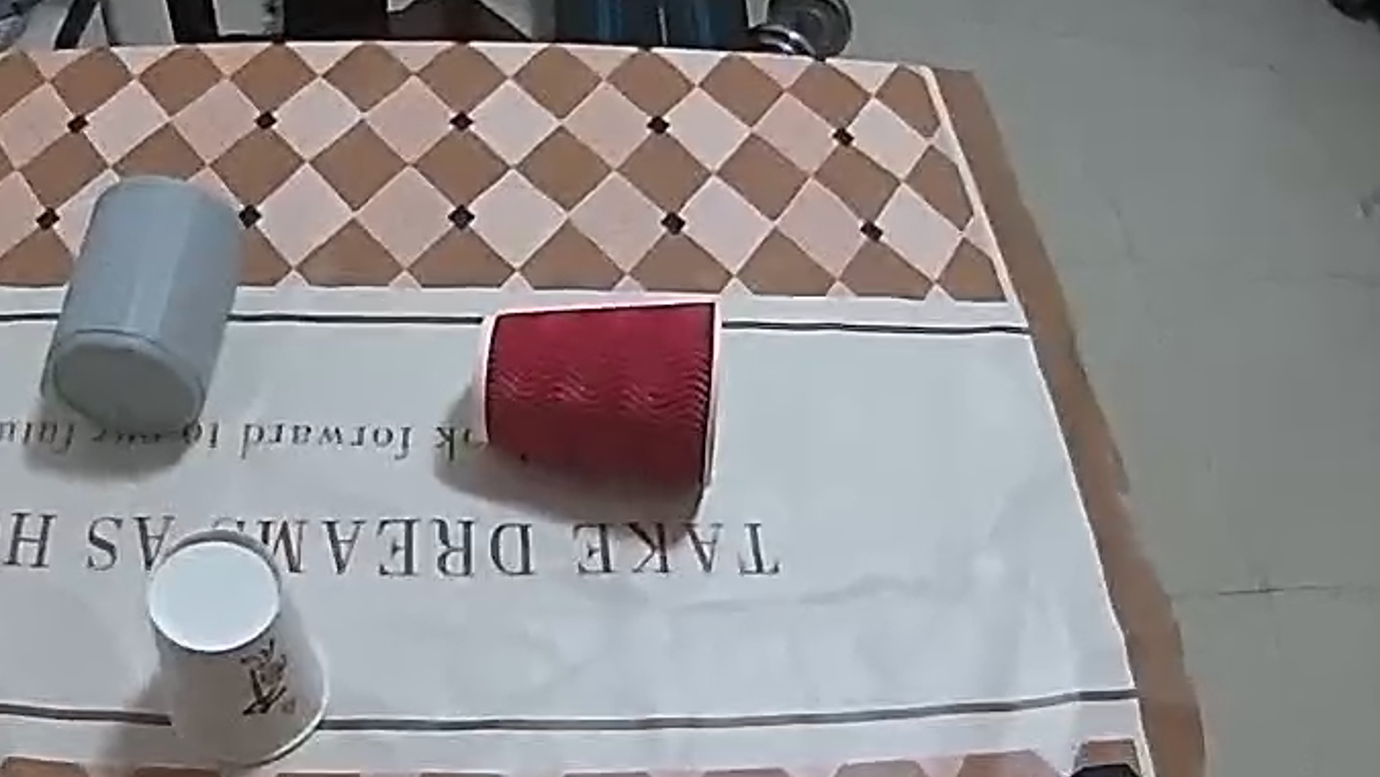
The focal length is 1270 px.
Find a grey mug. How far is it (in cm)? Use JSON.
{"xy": [146, 328], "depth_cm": 51.0}
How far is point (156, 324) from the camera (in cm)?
51.4
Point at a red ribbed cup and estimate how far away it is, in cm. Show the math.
Location: (606, 393)
Edges: (484, 387), (713, 398)
Size in the image = √((713 - 484)² + (398 - 387)²) = 229 px
Actual size ≈ 9.2 cm
Distance = focal length · actual size / size in the image = 1270 · 9.2 / 229 = 51.0 cm
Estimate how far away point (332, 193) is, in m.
0.638
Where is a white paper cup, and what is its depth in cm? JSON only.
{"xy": [238, 655], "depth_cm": 41.0}
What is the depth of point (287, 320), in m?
0.587
